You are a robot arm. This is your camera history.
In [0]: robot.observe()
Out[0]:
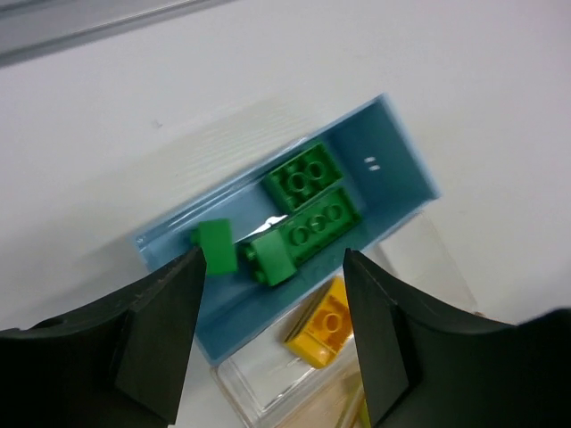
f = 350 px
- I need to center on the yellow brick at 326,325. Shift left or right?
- Right.
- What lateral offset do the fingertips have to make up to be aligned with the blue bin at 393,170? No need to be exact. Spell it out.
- Right by seventy-eight millimetres.
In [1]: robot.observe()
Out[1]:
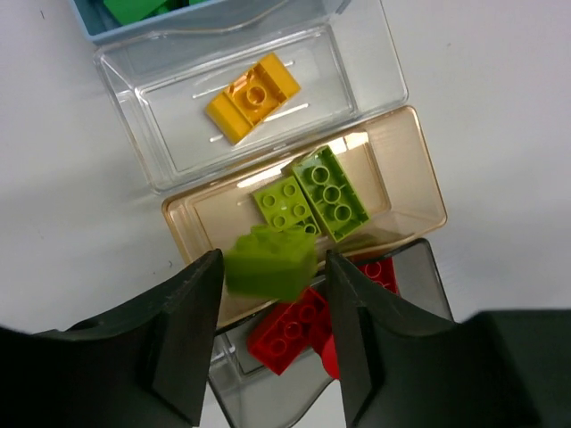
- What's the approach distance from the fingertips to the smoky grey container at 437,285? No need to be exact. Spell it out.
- Twenty-nine millimetres.
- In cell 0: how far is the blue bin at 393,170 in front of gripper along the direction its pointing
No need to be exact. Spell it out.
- Ninety-two millimetres.
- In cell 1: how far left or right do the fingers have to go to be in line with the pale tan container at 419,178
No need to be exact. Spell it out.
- Right by ninety-four millimetres.
